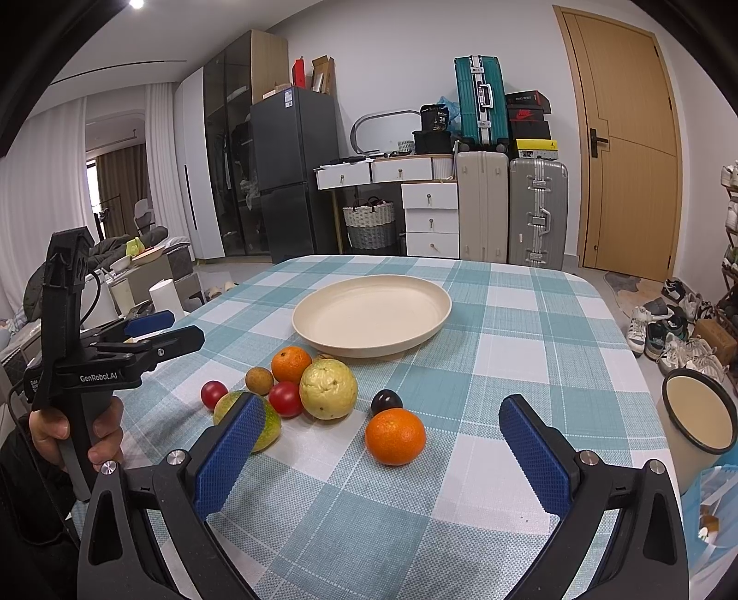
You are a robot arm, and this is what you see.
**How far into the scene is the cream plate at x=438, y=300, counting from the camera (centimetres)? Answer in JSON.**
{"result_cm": 38.6}

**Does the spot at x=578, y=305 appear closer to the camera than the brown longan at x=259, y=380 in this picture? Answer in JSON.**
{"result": false}

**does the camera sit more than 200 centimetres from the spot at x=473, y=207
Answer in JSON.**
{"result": false}

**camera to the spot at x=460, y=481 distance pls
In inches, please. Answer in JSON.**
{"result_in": 6.7}

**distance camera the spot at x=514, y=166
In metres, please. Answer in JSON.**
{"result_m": 1.347}

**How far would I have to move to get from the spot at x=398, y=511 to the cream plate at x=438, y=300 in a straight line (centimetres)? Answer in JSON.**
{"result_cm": 28.4}

